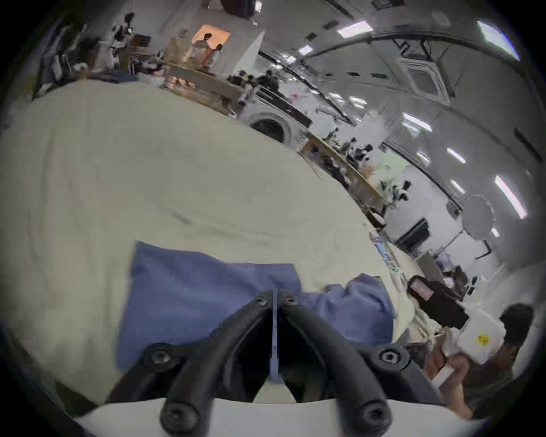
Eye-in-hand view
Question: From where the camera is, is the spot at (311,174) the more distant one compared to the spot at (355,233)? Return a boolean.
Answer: True

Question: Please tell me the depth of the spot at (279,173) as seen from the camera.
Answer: 0.57m.

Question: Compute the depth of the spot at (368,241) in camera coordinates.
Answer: 0.67m.

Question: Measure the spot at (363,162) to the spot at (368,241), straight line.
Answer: 4.07m.

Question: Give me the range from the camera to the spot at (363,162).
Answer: 3.80m.

